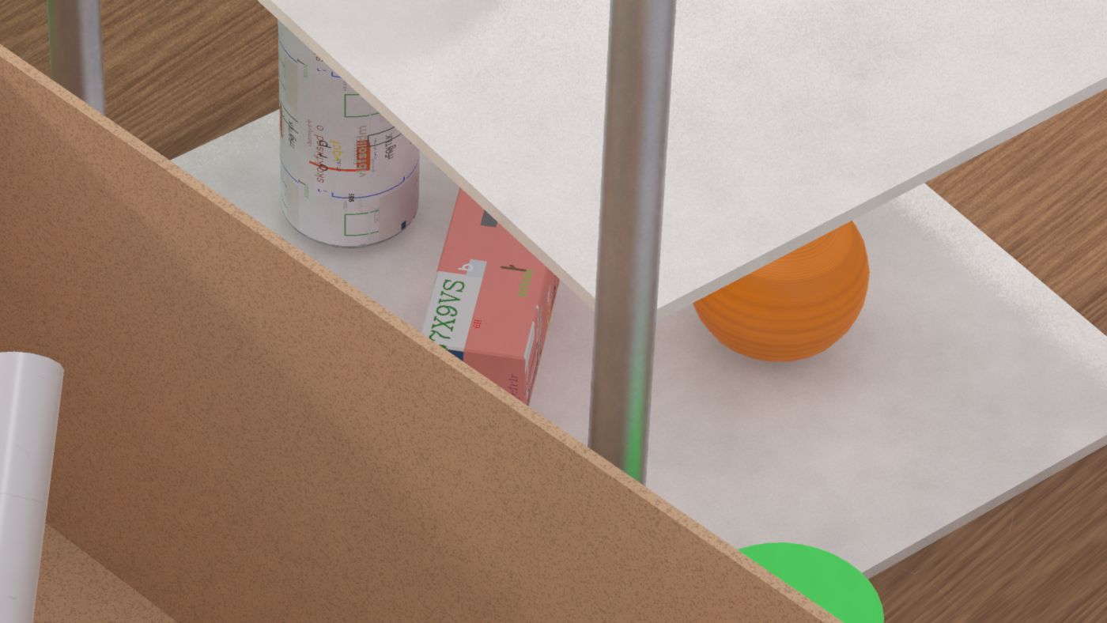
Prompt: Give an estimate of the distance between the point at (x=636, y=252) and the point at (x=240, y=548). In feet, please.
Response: About 0.7 ft, straight-line.

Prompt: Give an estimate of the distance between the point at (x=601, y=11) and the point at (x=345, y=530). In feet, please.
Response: About 0.7 ft, straight-line.

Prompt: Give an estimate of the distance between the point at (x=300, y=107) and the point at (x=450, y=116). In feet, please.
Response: About 0.6 ft, straight-line.

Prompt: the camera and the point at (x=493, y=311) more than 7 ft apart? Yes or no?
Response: no

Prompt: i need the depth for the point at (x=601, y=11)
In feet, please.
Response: That's 5.2 ft.

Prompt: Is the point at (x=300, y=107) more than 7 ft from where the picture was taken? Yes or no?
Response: no

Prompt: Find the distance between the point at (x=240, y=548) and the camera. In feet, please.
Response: Roughly 5.2 ft.

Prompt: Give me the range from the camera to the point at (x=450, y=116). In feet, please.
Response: I'd estimate 5.1 ft.

